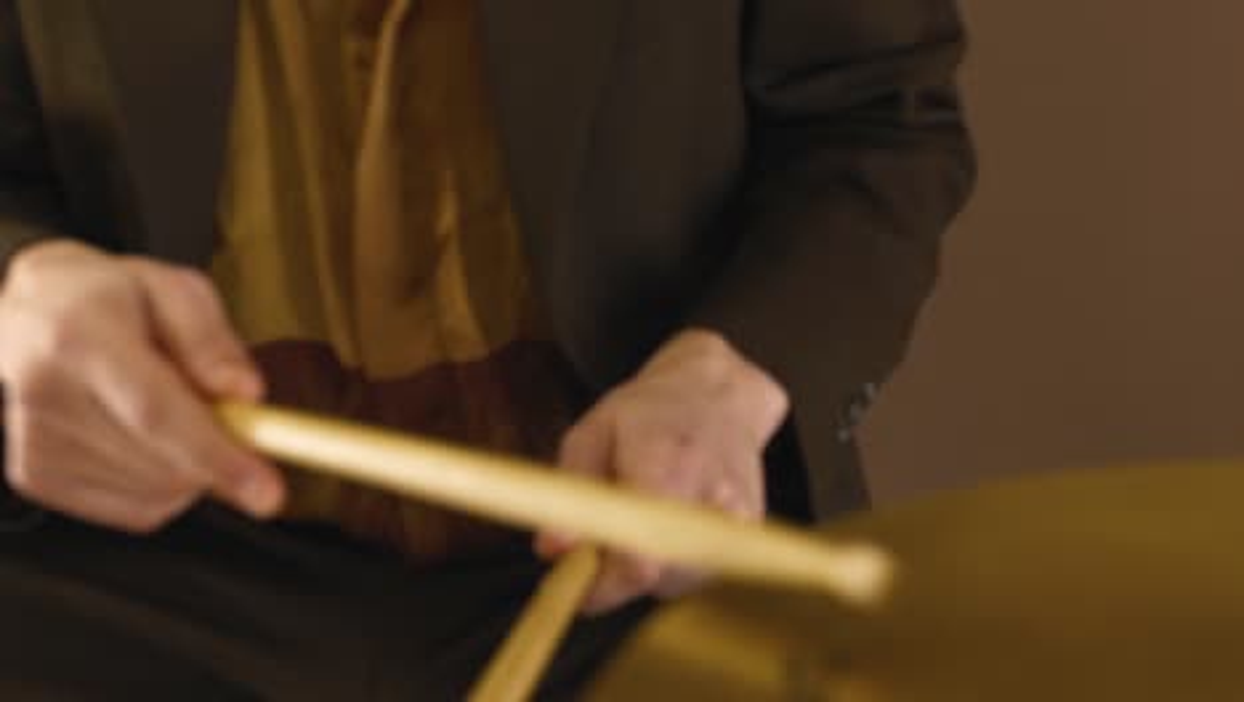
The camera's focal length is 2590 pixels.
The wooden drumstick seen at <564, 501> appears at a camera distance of 4 feet.
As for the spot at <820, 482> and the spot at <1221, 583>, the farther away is the spot at <820, 482>.
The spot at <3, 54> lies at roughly 5 feet from the camera.
